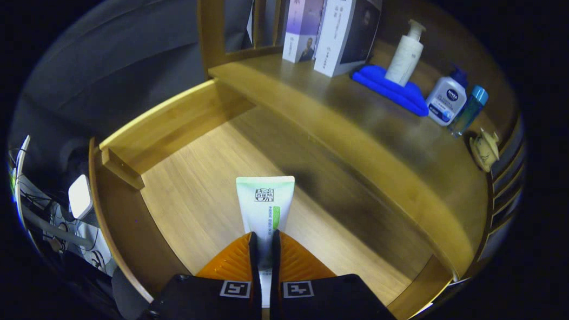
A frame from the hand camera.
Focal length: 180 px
How far away from the viewer does the open drawer at (189, 179) sit?
[1] 17 inches
[2] 9 inches
[3] 12 inches
2
How far does the white tube at (265, 206) lie from the point of view of this shot?
[1] 5 inches
[2] 3 inches
1
Seen from the camera, which is farther off, the blue cloth at (394, 93) or pixel (155, 100)?
[1] pixel (155, 100)
[2] the blue cloth at (394, 93)
1
If I drew a straight line from pixel (250, 144) to the blue cloth at (394, 93), how long would it be?
[1] 10 inches
[2] 3 inches
[3] 5 inches
1
